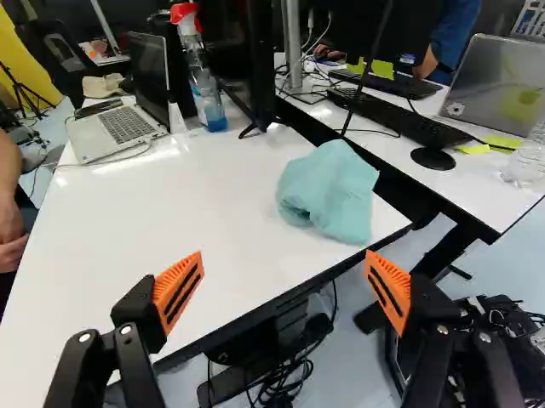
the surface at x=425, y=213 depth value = 16.4 inches.
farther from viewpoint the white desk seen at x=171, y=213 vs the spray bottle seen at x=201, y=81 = The spray bottle.
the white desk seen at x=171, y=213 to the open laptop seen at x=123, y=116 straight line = 20.5 inches.
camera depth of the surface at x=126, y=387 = 3.1 inches.
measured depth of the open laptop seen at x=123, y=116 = 25.6 inches.
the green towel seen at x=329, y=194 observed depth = 14.2 inches.
